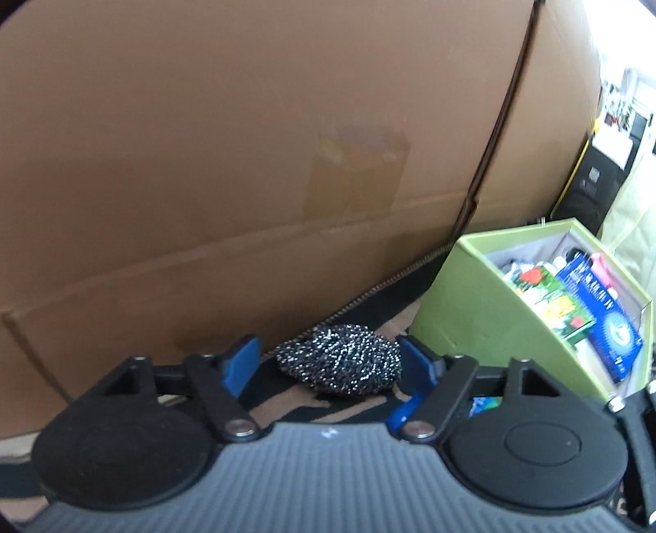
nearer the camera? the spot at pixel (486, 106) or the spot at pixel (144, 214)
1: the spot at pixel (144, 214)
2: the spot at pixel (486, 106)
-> 1
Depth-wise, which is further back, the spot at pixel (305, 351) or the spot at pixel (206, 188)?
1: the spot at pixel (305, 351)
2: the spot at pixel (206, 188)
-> 1
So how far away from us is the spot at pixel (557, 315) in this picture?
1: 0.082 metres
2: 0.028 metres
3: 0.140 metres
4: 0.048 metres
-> 3
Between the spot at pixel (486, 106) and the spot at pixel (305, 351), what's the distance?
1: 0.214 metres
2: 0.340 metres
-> 1
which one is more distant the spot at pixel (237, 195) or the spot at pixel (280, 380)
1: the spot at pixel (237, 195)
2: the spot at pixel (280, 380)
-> 2
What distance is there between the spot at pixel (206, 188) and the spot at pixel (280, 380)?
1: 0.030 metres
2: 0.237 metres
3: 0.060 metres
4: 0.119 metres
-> 4
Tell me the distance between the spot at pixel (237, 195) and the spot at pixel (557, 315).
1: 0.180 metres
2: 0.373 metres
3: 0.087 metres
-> 1
